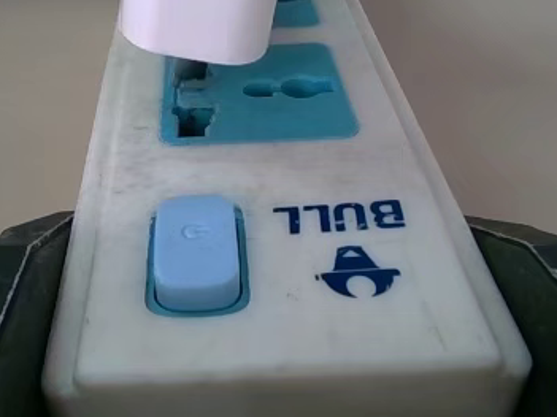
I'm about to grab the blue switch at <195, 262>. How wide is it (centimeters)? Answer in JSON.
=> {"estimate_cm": 1.0}
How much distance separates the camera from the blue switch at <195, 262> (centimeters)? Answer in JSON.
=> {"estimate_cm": 7.3}
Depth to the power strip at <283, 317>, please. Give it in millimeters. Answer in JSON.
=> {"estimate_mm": 70}
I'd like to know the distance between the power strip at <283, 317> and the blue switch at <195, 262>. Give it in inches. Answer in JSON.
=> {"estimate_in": 0.5}
